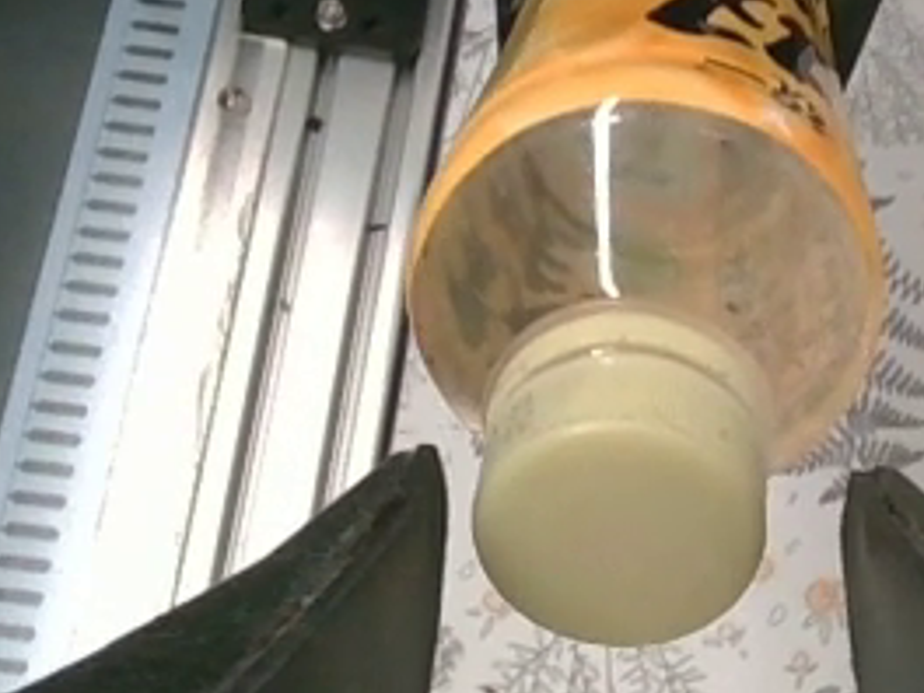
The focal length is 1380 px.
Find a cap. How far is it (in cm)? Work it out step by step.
Pixel: (624, 470)
Edges: (602, 641), (649, 311)
Size in the image = sqrt((649 - 602)^2 + (641 - 311)^2) = 333 px
Actual size ≈ 3.5 cm
Depth = focal length * actual size / size in the image = 1380 * 3.5 / 333 = 14.5 cm
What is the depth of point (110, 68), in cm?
52.6
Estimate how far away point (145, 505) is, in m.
0.476
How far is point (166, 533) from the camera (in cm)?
47.4
